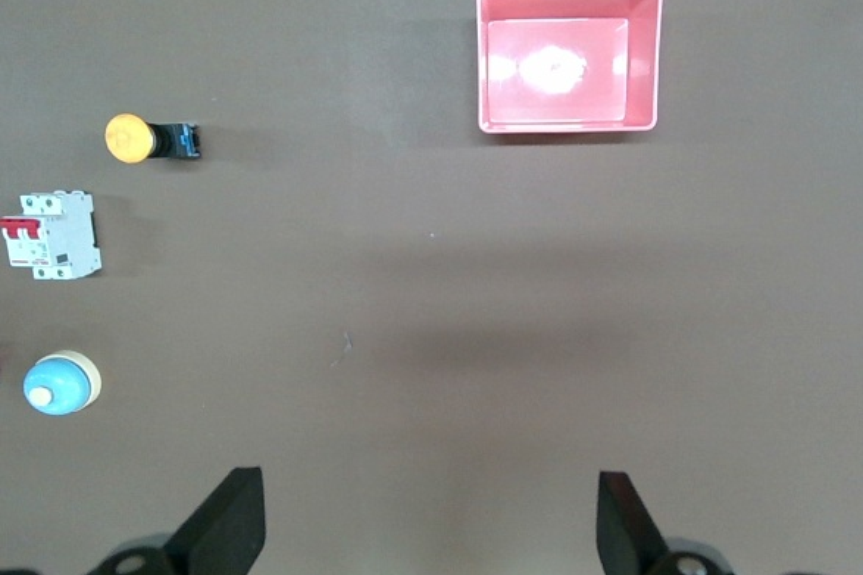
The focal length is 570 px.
In this image, the depth of the yellow button is roughly eighteen inches.
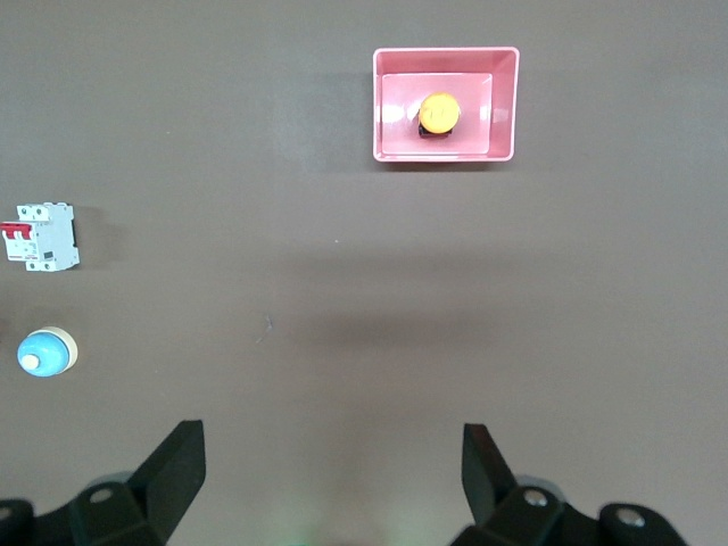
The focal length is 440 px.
In this image, the depth of the yellow button is roughly seventeen inches.
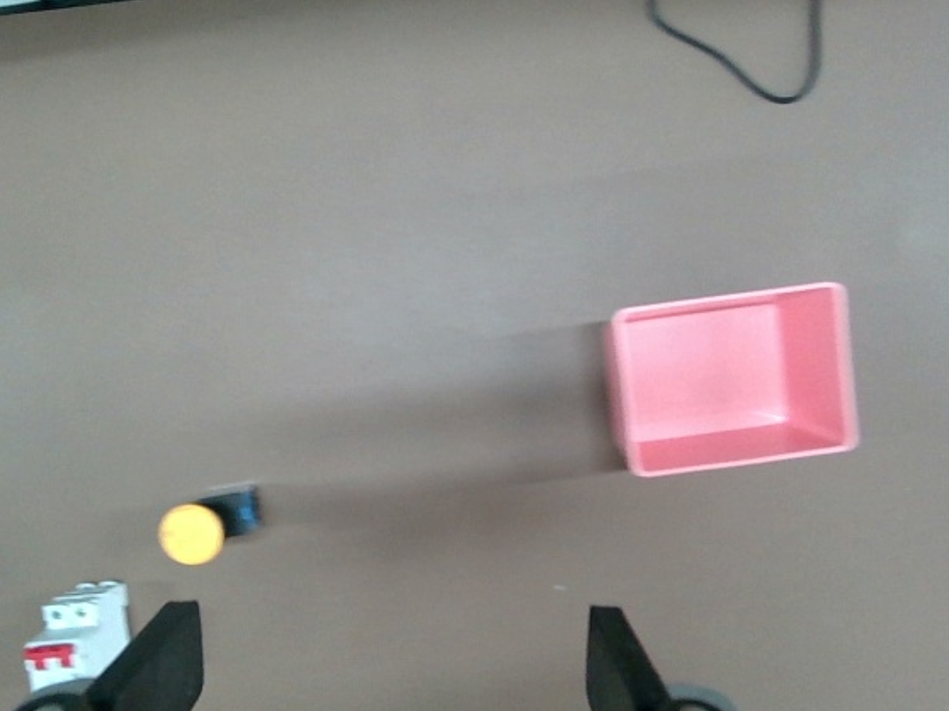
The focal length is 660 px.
In this image, the depth of the yellow button is roughly sixteen inches.
